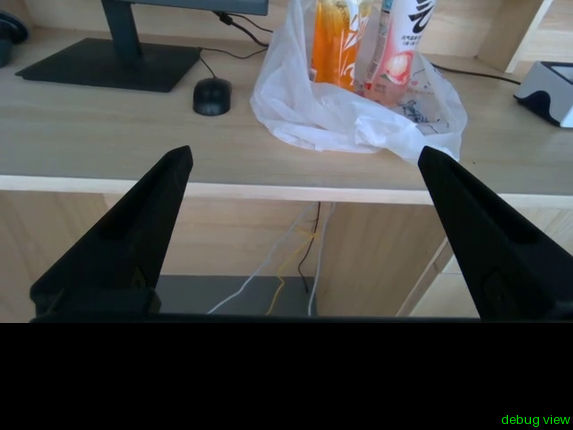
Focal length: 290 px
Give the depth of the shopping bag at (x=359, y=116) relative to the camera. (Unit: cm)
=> About 28.4 cm
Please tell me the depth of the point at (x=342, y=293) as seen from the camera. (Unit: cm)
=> About 80.2 cm
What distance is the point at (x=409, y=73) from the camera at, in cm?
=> About 42.6 cm
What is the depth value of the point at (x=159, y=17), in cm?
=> About 61.9 cm
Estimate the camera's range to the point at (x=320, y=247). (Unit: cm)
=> About 103.0 cm
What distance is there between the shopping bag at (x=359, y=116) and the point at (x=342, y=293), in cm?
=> About 65.1 cm
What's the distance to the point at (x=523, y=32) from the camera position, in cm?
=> About 58.5 cm
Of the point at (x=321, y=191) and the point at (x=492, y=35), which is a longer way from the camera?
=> The point at (x=492, y=35)
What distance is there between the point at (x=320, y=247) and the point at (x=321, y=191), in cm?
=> About 78.0 cm
